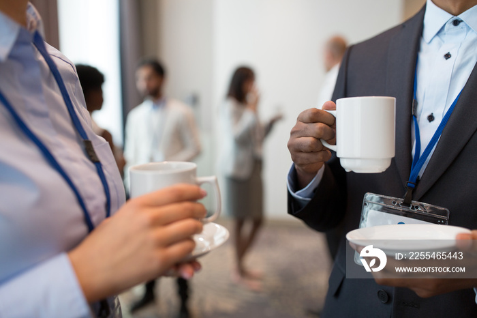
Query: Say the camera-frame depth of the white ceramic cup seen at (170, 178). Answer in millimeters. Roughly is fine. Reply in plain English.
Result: Around 447mm.
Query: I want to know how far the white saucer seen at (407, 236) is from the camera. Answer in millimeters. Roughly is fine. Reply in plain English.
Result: About 517mm from the camera.
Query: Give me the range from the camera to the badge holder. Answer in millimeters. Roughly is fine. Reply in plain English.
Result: About 603mm from the camera.
